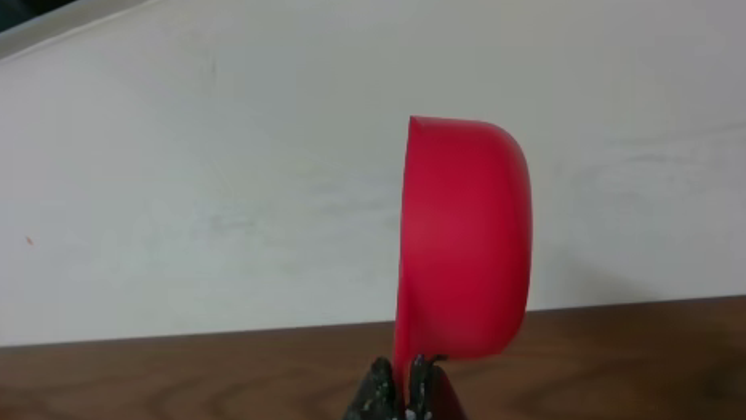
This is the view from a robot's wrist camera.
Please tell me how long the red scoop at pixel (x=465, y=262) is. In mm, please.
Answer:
47 millimeters.
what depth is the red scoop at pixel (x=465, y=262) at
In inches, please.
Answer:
3.7 inches.
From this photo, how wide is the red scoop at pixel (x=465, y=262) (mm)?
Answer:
24 millimeters.
